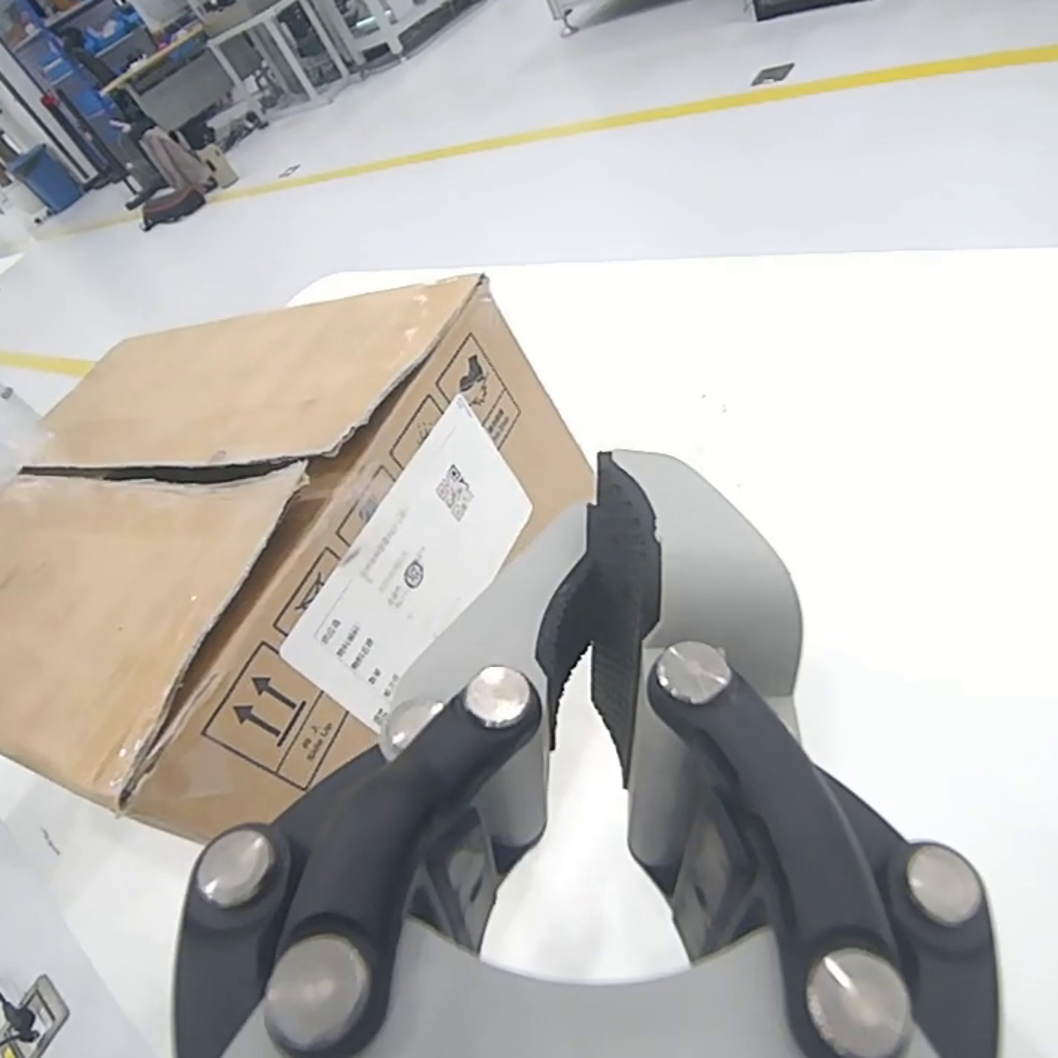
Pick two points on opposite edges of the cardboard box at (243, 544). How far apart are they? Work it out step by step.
Actual span: about 23.9 cm
Edges: (25, 765), (490, 295)
Span in pixels = sqrt((490 - 25)^2 + (765 - 295)^2) = 661 px
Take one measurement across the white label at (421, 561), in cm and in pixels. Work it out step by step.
Actual span: about 12.7 cm
Edges: (326, 693), (500, 452)
Span in pixels = sqrt((500 - 326)^2 + (693 - 452)^2) = 297 px
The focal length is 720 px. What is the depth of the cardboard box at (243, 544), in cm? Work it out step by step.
Distance = focal length * actual span / span in pixels = 720 * 23.9 / 661 = 26.0 cm
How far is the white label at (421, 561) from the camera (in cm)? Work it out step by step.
Distance = focal length * actual span / span in pixels = 720 * 12.7 / 297 = 30.8 cm
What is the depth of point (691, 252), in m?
1.759
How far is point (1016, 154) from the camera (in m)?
1.548
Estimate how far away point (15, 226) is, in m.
5.348
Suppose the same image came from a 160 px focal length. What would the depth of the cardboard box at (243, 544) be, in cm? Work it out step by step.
Distance = focal length * actual span / span in pixels = 160 * 23.9 / 661 = 5.8 cm
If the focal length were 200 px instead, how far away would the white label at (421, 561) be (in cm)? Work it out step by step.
Distance = focal length * actual span / span in pixels = 200 * 12.7 / 297 = 8.6 cm
